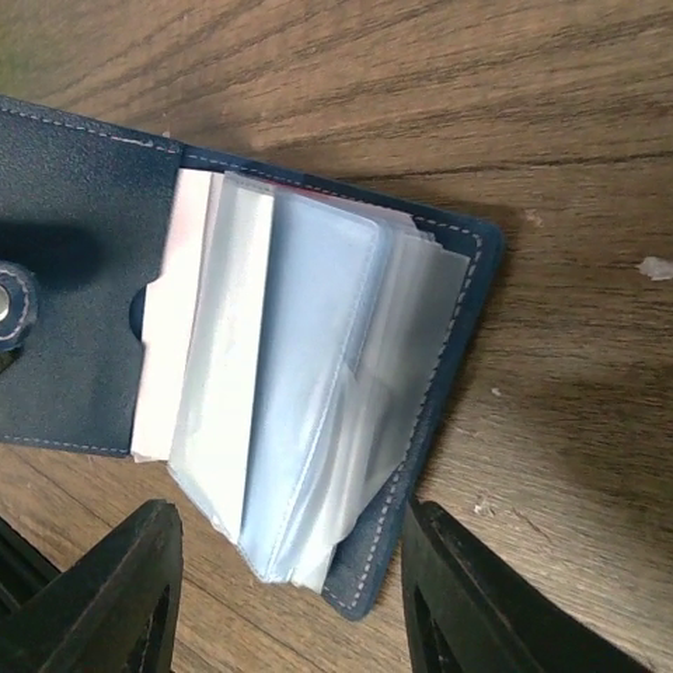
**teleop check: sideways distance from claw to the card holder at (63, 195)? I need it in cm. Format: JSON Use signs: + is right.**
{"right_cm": -6.2}

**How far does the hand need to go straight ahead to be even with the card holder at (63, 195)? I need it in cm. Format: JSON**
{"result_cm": 7.7}

